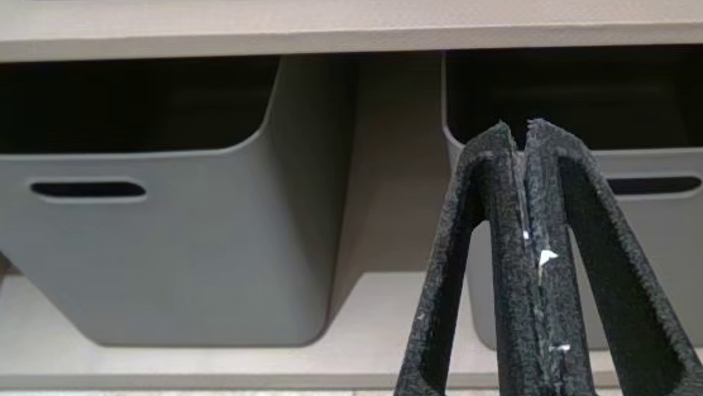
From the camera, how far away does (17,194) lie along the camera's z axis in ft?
1.999

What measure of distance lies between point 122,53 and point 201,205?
16.0 cm

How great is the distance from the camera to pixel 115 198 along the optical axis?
0.605 meters

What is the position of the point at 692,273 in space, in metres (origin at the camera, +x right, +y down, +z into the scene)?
(0.265, 0.059, 0.609)

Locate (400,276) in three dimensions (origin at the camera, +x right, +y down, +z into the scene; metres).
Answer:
(0.050, 0.076, 0.804)

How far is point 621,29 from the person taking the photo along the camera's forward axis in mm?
412

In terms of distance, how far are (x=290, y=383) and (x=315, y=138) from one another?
0.796 ft

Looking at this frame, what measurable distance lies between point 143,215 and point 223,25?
21.0 cm

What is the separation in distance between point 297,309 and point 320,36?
33.7 centimetres

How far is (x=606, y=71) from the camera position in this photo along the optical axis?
0.738 meters

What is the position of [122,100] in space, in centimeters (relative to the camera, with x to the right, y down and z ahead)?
(-22.0, -9.6, 83.0)

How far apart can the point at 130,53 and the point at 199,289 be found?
0.922 ft

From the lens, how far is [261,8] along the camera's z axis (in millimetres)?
456

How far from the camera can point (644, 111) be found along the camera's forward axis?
28.20 inches

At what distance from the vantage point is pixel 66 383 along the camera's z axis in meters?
0.824

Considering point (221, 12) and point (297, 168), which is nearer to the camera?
point (221, 12)

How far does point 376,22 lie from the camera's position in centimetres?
44.1

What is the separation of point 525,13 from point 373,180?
463mm

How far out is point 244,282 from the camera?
689 mm
